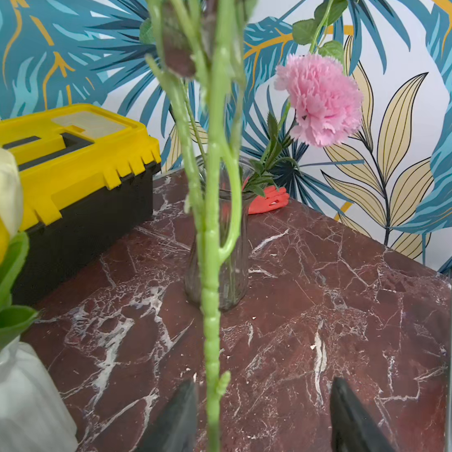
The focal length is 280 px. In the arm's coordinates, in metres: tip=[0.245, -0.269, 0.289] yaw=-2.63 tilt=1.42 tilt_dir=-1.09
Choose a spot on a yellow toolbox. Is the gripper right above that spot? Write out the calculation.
Yellow toolbox: pixel (71, 156)
Spot straight below the gripper: below the picture
Gap right in the picture ~ -0.240 m
Gap up in the picture ~ 0.303 m
Picture right, in the arm's axes = (cos(yaw), sin(yaw)) = (cos(-2.63), sin(-2.63)) = (-0.872, -0.490)
Picture up, in the arm's axes = (-sin(yaw), cos(yaw)) = (0.490, -0.872)
Move = gap right * picture right + gap up * picture up = -0.240 * (-0.872, -0.490) + 0.303 * (0.490, -0.872) = (0.358, -0.147) m
New position = tip + move = (0.245, -0.269) + (0.358, -0.147) = (0.603, -0.416) m
Distance to move = sqrt(0.358**2 + (-0.147)**2) = 0.387 m
Lined up (within 0.02 m)? 0.387 >= 0.02, so no
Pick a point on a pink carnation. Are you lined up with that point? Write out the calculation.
Pink carnation: pixel (320, 100)
Spot straight below the gripper: below the picture
Gap right in the picture ~ 0.029 m
Gap up in the picture ~ 0.156 m
Picture right, in the arm's axes = (cos(yaw), sin(yaw)) = (cos(-2.63), sin(-2.63)) = (-0.872, -0.490)
Picture up, in the arm's axes = (-sin(yaw), cos(yaw)) = (0.490, -0.872)
Move = gap right * picture right + gap up * picture up = 0.029 * (-0.872, -0.490) + 0.156 * (0.490, -0.872) = (0.051, -0.150) m
New position = tip + move = (0.245, -0.269) + (0.051, -0.150) = (0.296, -0.419) m
Distance to move = sqrt(0.051**2 + (-0.150)**2) = 0.158 m
Lined up (within 0.02 m)? 0.158 >= 0.02, so no
